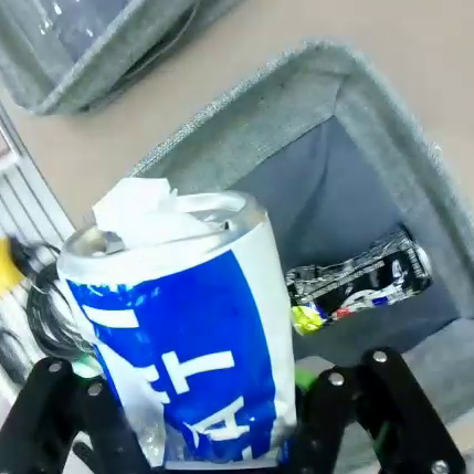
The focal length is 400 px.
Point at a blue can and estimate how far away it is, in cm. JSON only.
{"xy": [187, 314], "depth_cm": 8.3}
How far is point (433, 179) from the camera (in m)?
0.237
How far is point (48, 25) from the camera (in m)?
0.339
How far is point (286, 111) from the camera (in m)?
0.298
